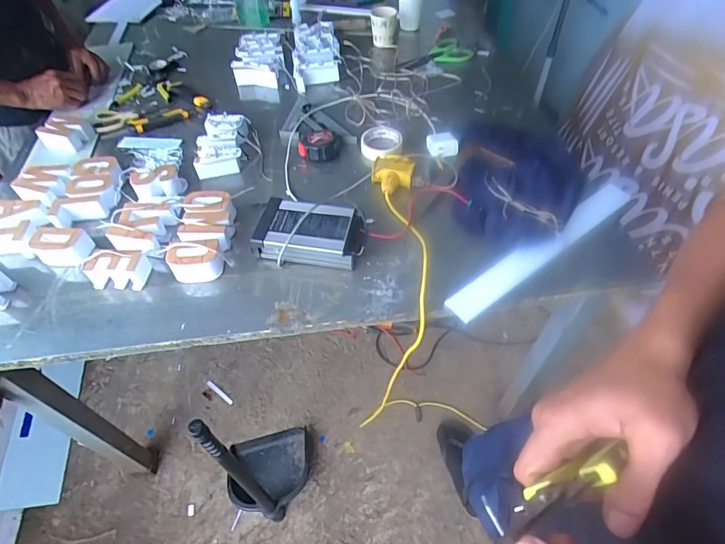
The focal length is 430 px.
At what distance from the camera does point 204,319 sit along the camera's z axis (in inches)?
27.49

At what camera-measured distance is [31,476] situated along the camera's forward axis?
49.60 inches

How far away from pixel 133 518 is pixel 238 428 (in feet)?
1.16

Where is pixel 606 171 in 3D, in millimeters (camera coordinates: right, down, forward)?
(903, -370, 1594)

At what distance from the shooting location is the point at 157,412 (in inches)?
57.06

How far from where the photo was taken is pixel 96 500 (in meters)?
1.24

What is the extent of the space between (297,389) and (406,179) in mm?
846

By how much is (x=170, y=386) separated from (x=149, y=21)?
140.3cm

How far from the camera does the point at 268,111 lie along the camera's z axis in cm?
127.6

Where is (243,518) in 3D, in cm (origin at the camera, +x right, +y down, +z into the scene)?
(-33.0, 68.5, 119.8)

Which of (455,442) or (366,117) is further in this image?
(455,442)

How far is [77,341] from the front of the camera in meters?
0.68

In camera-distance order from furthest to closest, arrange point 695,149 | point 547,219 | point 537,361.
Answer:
point 695,149, point 537,361, point 547,219

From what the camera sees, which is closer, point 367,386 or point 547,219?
point 547,219

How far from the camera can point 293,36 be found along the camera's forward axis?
1.40 metres

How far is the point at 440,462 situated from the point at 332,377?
42.5 centimetres

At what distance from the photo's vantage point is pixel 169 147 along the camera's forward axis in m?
1.01

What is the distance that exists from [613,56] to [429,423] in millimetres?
1326

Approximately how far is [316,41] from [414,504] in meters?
1.36

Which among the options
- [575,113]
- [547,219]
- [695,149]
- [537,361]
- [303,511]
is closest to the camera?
[547,219]

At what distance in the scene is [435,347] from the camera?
1455 mm

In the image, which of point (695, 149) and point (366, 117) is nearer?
point (366, 117)

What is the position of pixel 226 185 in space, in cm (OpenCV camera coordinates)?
(-30.8, -19.6, 97.8)
